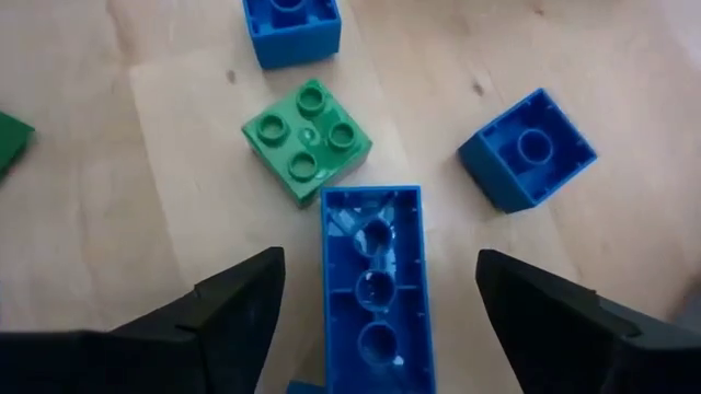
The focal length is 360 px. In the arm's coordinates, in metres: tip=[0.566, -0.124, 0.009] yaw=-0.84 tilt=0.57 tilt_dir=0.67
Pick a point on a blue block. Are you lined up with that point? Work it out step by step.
Blue block: pixel (376, 289)
Going straight down, the gripper lands at: (385, 259)
Gap right in the picture ~ -0.005 m
Gap up in the picture ~ -0.008 m
Picture right, in the arm's axes = (cos(yaw), sin(yaw)) = (cos(-0.84), sin(-0.84)) = (0.667, -0.745)
Picture up, in the arm's axes = (-sin(yaw), cos(yaw)) = (0.745, 0.667)
Move = gap right * picture right + gap up * picture up = -0.005 * (0.667, -0.745) + (-0.008) * (0.745, 0.667) = (-0.009, -0.002) m
Goal = tip + move = (0.566, -0.124) + (-0.009, -0.002) = (0.557, -0.126) m
Distance to move = sqrt((-0.009)**2 + (-0.002)**2) = 0.009 m
Lined up (within 0.02 m)? 0.009 < 0.02, so yes
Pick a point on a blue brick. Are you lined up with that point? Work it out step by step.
Blue brick: pixel (292, 25)
Going straight down, the gripper lands at: (385, 259)
Gap right in the picture ~ -0.030 m
Gap up in the picture ~ 0.077 m
Picture right, in the arm's axes = (cos(yaw), sin(yaw)) = (cos(-0.84), sin(-0.84)) = (0.667, -0.745)
Picture up, in the arm's axes = (-sin(yaw), cos(yaw)) = (0.745, 0.667)
Move = gap right * picture right + gap up * picture up = -0.030 * (0.667, -0.745) + 0.077 * (0.745, 0.667) = (0.037, 0.074) m
Goal = tip + move = (0.566, -0.124) + (0.037, 0.074) = (0.603, -0.050) m
Distance to move = sqrt(0.037**2 + 0.074**2) = 0.083 m
Lined up (within 0.02 m)? 0.083 >= 0.02, so no
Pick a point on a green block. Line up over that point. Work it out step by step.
Green block: pixel (310, 142)
Going straight down, the gripper lands at: (385, 259)
Gap right in the picture ~ -0.024 m
Gap up in the picture ~ 0.035 m
Picture right, in the arm's axes = (cos(yaw), sin(yaw)) = (cos(-0.84), sin(-0.84)) = (0.667, -0.745)
Picture up, in the arm's axes = (-sin(yaw), cos(yaw)) = (0.745, 0.667)
Move = gap right * picture right + gap up * picture up = -0.024 * (0.667, -0.745) + 0.035 * (0.745, 0.667) = (0.010, 0.041) m
Goal = tip + move = (0.566, -0.124) + (0.010, 0.041) = (0.576, -0.083) m
Distance to move = sqrt(0.010**2 + 0.041**2) = 0.042 m
Lined up to begin with (within 0.02 m)? 0.042 >= 0.02, so no
